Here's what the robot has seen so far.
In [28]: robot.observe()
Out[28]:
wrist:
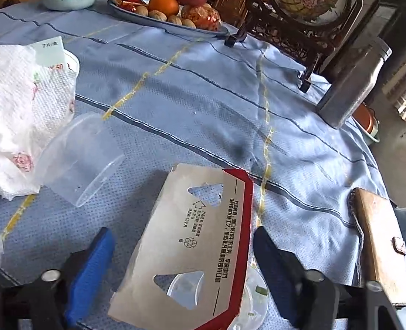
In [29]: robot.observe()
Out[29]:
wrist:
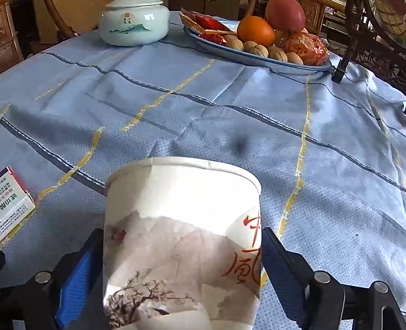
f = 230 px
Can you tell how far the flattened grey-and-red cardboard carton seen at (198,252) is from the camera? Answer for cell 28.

11.0 cm

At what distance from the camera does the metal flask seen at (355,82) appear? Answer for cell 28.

34.1 cm

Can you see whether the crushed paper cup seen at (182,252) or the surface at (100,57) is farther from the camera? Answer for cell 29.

the surface at (100,57)

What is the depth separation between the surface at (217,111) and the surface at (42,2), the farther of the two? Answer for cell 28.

9.3 cm

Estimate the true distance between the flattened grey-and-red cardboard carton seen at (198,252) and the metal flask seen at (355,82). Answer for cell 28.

42.5 cm

